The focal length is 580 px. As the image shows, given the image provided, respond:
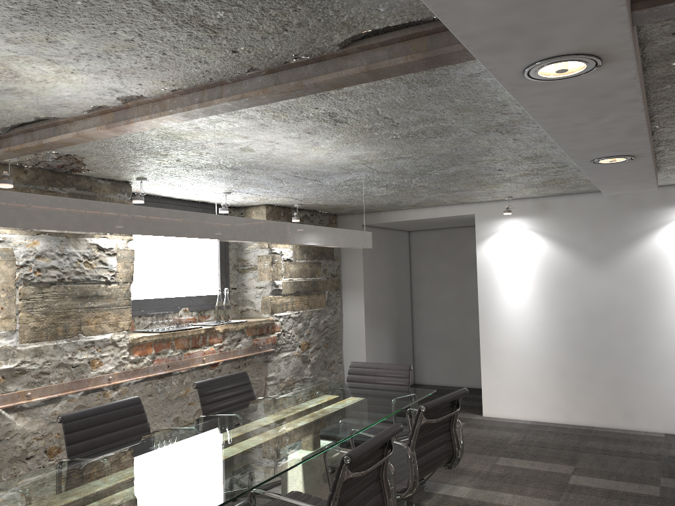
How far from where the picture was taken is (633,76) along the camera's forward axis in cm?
173

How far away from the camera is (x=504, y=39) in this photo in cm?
143

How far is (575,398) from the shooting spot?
5426 millimetres

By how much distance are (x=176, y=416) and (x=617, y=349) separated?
151 inches

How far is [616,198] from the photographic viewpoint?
5.29m

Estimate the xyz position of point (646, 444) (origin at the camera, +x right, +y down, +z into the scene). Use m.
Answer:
(2.52, 1.56, 4.77)

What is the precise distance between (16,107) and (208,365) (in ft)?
9.29

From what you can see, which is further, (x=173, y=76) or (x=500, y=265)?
(x=500, y=265)

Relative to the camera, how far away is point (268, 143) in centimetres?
305

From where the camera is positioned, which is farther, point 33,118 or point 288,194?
point 288,194

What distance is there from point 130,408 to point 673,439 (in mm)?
4345

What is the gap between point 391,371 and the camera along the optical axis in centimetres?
397

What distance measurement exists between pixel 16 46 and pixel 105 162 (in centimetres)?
174

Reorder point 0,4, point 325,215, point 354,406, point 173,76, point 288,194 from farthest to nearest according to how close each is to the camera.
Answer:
point 325,215 → point 288,194 → point 354,406 → point 173,76 → point 0,4

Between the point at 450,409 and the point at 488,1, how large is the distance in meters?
2.30

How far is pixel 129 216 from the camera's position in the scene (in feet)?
7.16

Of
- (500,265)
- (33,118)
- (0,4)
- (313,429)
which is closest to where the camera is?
(0,4)

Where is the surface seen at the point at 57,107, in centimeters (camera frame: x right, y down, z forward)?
(-111, -58, 232)

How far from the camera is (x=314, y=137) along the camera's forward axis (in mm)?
2939

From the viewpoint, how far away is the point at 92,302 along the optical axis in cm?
380

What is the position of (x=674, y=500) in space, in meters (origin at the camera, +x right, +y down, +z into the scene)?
(2.08, 1.53, 3.61)

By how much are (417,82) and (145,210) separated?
1138 mm

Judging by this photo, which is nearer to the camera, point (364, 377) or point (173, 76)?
point (173, 76)
